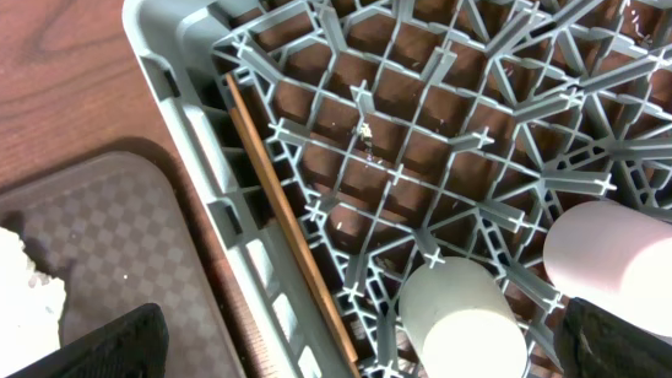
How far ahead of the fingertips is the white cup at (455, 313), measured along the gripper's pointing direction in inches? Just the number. 4.0
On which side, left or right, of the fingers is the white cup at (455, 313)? right
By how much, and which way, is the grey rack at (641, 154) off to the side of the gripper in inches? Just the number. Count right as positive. 7.7
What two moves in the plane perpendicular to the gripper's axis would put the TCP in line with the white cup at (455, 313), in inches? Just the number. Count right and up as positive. [2.2, -3.3]
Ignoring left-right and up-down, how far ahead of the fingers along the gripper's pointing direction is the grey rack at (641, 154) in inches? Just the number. 7.4
